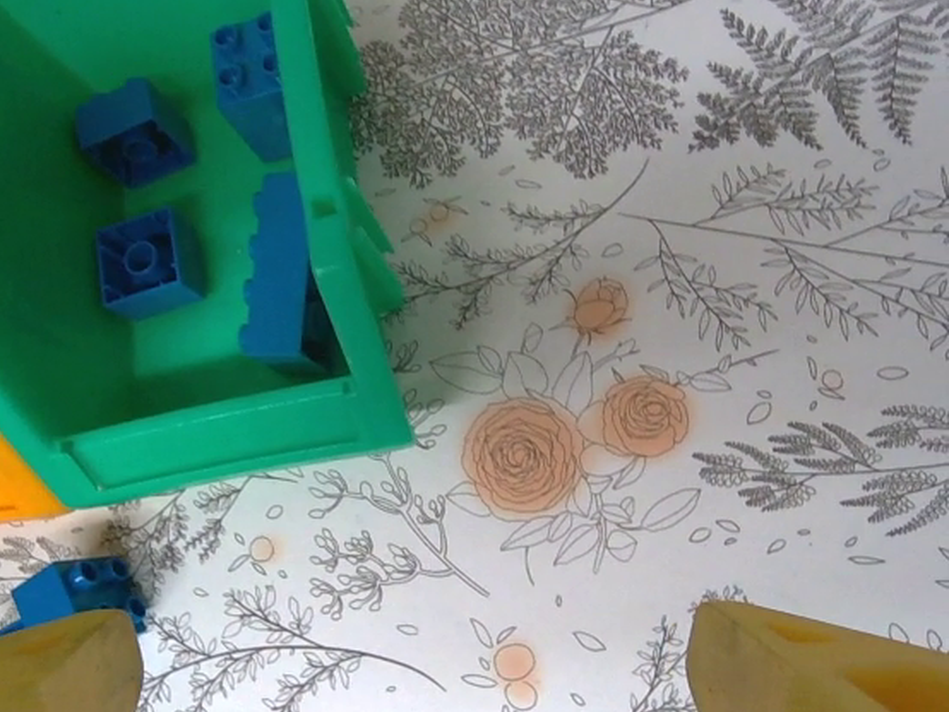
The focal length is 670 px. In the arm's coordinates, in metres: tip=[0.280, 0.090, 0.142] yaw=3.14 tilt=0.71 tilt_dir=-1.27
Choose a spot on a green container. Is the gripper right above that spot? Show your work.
Green container: at (163, 435)
Going straight down, the gripper lands at: (512, 581)
Gap right in the image ≈ -0.098 m
Gap up in the image ≈ 0.046 m
Image right, in the arm's axes = (cos(yaw), sin(yaw)) = (cos(3.14), sin(3.14)) = (-1.000, 0.002)
Image up, in the arm's axes = (-sin(yaw), cos(yaw)) = (-0.002, -1.000)
Move = gap right × image right + gap up × image up = -0.098 × (-1.000, 0.002) + 0.046 × (-0.002, -1.000) = (0.098, -0.046) m
Target = tip + move = (0.280, 0.090) + (0.098, -0.046) = (0.378, 0.044) m
Distance to move = √(0.098² + (-0.046)²) = 0.108 m
Lined up (within 0.02 m)? 0.108 ≥ 0.02, so no
